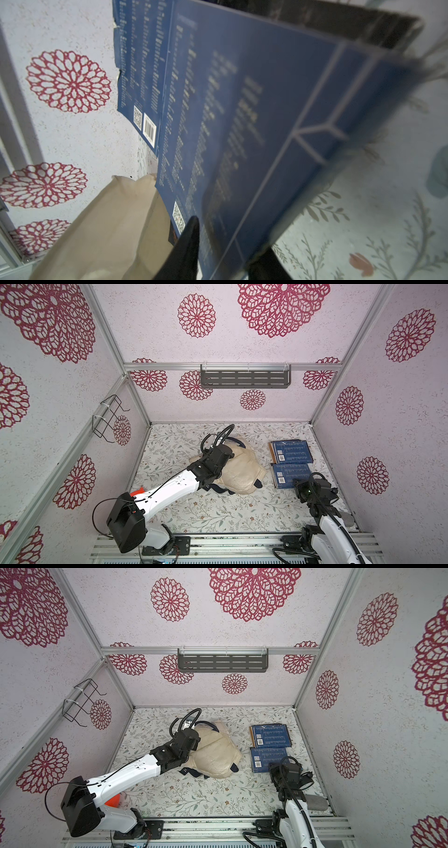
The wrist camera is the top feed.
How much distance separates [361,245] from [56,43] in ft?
2.071

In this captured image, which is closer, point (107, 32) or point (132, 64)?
point (132, 64)

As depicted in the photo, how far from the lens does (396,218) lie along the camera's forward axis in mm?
85

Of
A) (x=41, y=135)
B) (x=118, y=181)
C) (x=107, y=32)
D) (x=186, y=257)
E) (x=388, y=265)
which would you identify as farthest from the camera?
(x=41, y=135)

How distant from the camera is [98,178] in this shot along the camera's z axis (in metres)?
0.650

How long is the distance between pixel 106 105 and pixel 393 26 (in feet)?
2.111

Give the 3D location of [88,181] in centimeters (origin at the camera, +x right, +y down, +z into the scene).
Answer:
(-54.2, 16.9, 63.2)

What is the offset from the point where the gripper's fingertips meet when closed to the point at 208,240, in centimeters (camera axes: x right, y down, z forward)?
(-1.0, 1.4, 1.0)

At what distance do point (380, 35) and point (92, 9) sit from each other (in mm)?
558

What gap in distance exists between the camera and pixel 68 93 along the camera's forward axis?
44.8 centimetres

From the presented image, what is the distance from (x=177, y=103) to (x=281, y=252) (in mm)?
153

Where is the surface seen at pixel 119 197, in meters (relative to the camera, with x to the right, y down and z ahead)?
(-0.209, 0.115, 0.319)

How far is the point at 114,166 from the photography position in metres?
0.662

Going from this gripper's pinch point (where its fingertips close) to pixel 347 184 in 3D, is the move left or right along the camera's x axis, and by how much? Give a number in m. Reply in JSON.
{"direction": "right", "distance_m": 0.080}

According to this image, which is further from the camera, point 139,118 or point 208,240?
point 139,118

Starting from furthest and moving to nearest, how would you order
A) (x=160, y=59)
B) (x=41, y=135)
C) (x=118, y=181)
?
(x=41, y=135)
(x=118, y=181)
(x=160, y=59)

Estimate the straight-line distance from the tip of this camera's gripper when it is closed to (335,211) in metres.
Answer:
0.078

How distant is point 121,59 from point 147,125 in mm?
96

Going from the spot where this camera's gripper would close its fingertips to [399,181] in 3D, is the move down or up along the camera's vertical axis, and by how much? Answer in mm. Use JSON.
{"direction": "up", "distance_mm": 29}

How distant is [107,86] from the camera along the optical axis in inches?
19.23

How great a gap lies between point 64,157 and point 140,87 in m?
0.570

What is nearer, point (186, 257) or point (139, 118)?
point (186, 257)

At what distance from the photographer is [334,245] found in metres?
0.109

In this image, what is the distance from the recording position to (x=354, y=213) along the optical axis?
0.099 meters

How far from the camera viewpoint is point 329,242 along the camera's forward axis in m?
0.112

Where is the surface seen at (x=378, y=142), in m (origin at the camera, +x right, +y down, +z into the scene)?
(0.088, 0.003, 0.088)

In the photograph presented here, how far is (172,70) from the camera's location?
0.121 metres
